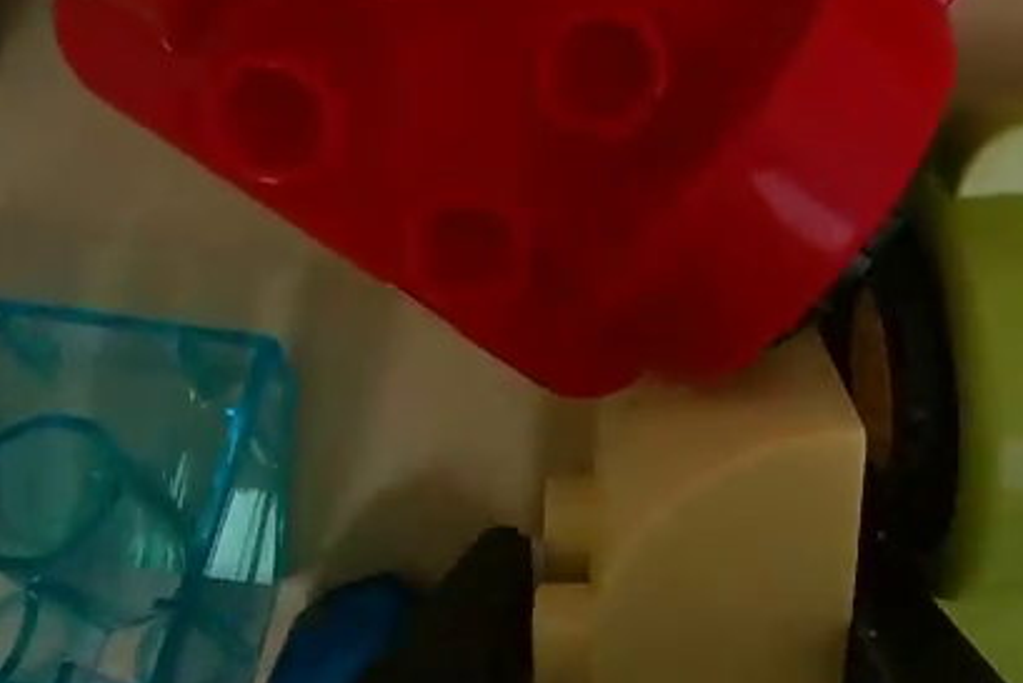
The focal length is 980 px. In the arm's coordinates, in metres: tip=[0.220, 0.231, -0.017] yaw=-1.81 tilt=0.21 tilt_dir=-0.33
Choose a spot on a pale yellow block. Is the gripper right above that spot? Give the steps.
Pale yellow block: at (726, 586)
Going straight down, the gripper lands at: (664, 571)
Error right in the image: about 0.004 m
Error up in the image: about 0.012 m
Image right, in the arm's axes = (cos(yaw), sin(yaw)) = (cos(-1.81), sin(-1.81)) = (-0.237, -0.972)
Image up, in the arm's axes = (-sin(yaw), cos(yaw)) = (0.972, -0.237)
Move = error right * image right + error up * image up = 0.004 * (-0.237, -0.972) + 0.012 * (0.972, -0.237) = (0.011, -0.007) m
Goal = tip + move = (0.220, 0.231) + (0.011, -0.007) = (0.231, 0.224) m
Distance to move = sqrt(0.011^2 + (-0.007)^2) = 0.013 m
Lined up (within 0.02 m)? 0.013 < 0.02, so yes
